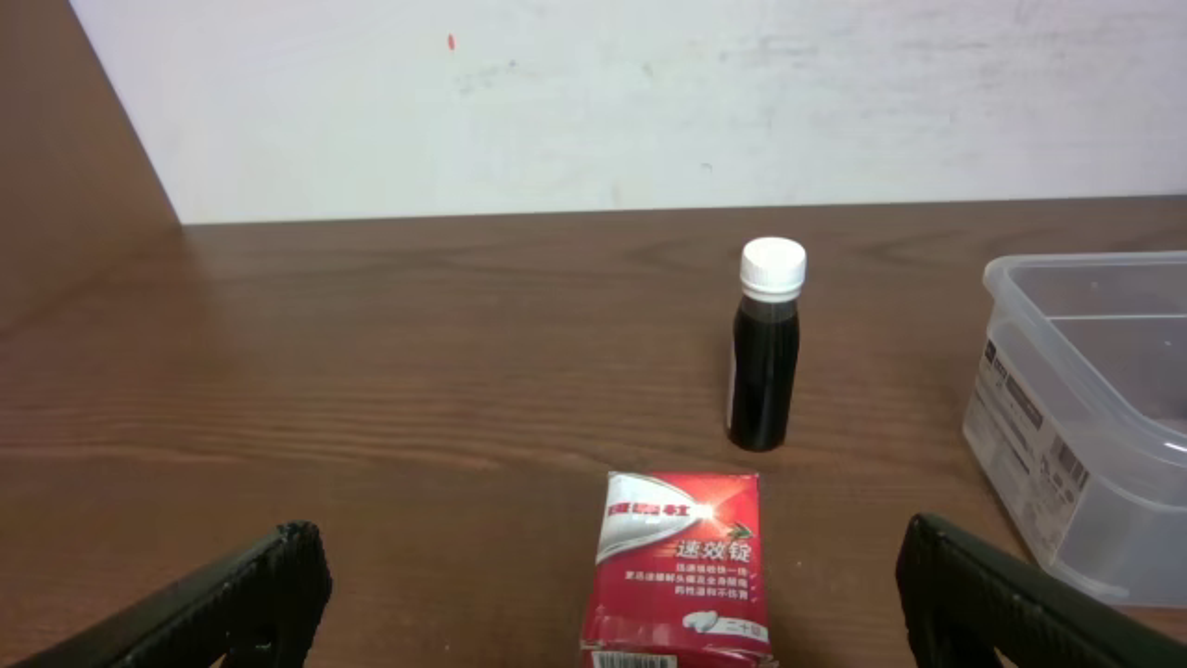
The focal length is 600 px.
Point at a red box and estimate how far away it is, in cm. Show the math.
Position in the image: (677, 602)
Edge pixels: (598, 570), (761, 570)
Span in pixels = 761 - 598 = 163 px
Physical span: about 5.6 cm
Distance = focal length * physical span / span in pixels = 600 * 5.6 / 163 = 20.6 cm
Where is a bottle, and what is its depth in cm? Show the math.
Position in the image: (765, 355)
Edge pixels: (733, 341), (798, 347)
Span in pixels = sqrt((798 - 733)^2 + (347 - 341)^2) = 65 px
Physical span: about 3.2 cm
Distance = focal length * physical span / span in pixels = 600 * 3.2 / 65 = 29.5 cm
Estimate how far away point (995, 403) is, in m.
0.289
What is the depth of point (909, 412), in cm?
34.6
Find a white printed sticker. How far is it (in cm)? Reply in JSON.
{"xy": [1028, 461], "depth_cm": 26.9}
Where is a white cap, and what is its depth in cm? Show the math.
Position in the image: (772, 256)
Edge pixels: (740, 269), (805, 269)
Span in pixels = 805 - 740 = 65 px
Physical span: about 2.9 cm
Distance = focal length * physical span / span in pixels = 600 * 2.9 / 65 = 26.8 cm
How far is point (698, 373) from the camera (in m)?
0.387
